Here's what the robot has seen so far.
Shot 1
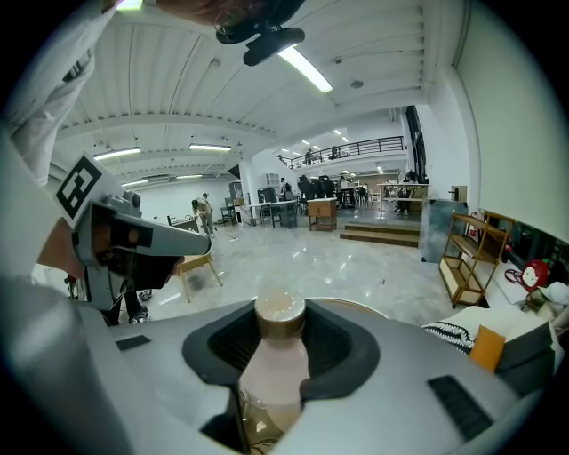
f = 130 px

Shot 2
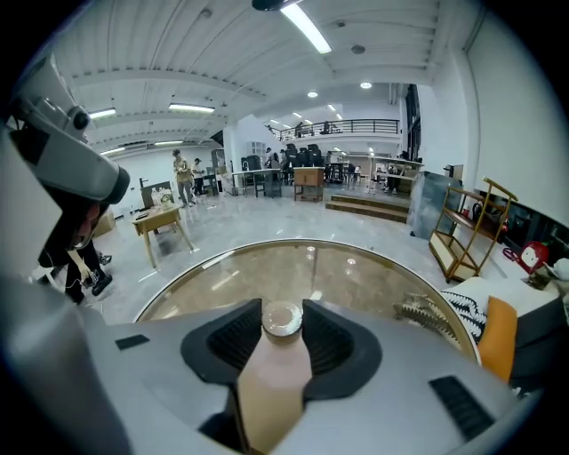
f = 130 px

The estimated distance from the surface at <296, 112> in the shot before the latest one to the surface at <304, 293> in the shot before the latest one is 3.52 m.
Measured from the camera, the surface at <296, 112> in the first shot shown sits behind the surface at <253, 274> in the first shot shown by 0.82 m.
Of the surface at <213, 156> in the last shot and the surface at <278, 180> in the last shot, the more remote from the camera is the surface at <213, 156> in the last shot.
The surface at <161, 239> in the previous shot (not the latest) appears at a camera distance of 0.10 m.
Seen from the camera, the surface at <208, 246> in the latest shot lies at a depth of 1.28 m.
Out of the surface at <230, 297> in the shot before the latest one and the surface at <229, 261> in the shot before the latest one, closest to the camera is the surface at <230, 297> in the shot before the latest one.
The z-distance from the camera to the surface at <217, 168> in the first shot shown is 5.16 m.
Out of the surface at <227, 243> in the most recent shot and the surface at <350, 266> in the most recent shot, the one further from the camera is the surface at <227, 243> in the most recent shot.
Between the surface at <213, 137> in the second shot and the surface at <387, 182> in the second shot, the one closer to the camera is the surface at <387, 182> in the second shot.
